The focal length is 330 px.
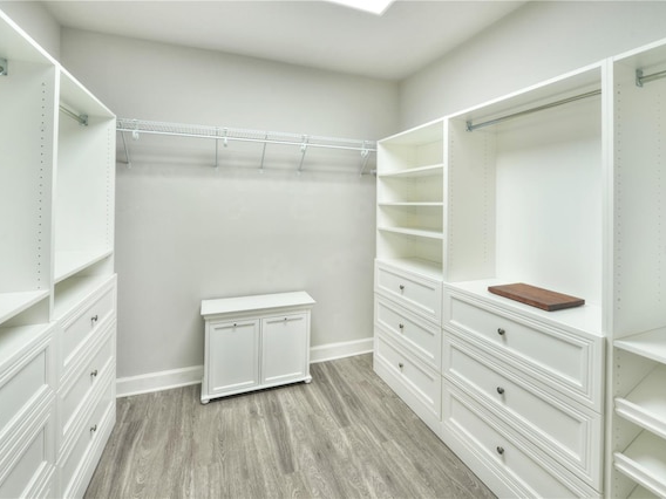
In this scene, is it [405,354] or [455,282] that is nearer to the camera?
[455,282]

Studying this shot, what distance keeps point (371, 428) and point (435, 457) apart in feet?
1.38

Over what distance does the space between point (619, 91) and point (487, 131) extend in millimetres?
939

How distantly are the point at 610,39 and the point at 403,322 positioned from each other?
1.93m

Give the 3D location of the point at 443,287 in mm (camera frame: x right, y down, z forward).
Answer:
(672, 231, 2008)

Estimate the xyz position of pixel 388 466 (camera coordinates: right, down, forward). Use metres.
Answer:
(0.30, 1.19, 1.81)

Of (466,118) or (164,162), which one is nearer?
(466,118)

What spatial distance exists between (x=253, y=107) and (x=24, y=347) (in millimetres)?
2215

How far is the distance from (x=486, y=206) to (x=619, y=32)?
3.29 ft

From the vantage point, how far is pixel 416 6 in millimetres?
2004

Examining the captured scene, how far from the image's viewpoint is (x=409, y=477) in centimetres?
174

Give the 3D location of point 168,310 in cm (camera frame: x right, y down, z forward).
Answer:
(-128, 48, 256)

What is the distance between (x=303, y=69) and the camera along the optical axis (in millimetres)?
2825

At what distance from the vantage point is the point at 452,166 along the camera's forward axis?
6.60 feet

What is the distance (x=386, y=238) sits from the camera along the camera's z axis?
2.87 metres

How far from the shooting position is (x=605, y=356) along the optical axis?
3.96 feet

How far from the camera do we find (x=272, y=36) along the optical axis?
2358mm

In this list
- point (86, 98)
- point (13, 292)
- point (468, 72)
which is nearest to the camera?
point (13, 292)

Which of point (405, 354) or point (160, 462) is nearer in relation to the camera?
point (160, 462)

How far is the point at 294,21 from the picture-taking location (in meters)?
2.16

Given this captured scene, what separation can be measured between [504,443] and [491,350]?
1.44 feet

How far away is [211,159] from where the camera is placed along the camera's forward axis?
102 inches

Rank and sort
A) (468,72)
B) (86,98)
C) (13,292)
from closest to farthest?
1. (13,292)
2. (86,98)
3. (468,72)
